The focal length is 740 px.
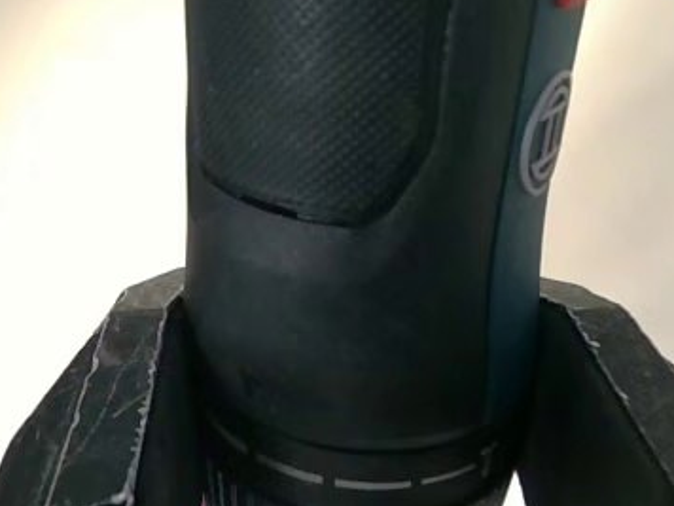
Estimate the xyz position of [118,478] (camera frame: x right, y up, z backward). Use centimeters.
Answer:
(-1.7, -1.8, -5.9)

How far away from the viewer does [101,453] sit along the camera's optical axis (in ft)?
0.200

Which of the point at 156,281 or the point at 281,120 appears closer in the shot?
the point at 281,120

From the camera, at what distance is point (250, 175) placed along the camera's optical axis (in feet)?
0.208

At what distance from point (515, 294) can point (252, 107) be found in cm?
3.0

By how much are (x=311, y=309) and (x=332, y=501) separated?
0.021 meters

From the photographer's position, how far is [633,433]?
0.065 meters

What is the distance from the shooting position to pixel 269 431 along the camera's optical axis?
0.239ft

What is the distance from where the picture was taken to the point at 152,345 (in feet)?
0.233

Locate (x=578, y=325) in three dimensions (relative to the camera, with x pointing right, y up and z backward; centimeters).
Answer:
(2.4, -0.7, -7.5)

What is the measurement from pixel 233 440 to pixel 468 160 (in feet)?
0.122

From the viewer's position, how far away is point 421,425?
0.071 meters

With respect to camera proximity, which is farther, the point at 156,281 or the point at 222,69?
the point at 156,281

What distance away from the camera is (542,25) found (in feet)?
0.196

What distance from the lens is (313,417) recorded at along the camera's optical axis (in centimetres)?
7.0

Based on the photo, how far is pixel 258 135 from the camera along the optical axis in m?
0.062

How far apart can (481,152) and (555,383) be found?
2.9 cm

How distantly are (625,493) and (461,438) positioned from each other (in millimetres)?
15

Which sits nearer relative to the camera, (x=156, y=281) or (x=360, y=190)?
(x=360, y=190)

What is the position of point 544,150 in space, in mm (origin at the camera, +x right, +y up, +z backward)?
(18, 9, -66)

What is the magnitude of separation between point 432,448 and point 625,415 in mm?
18
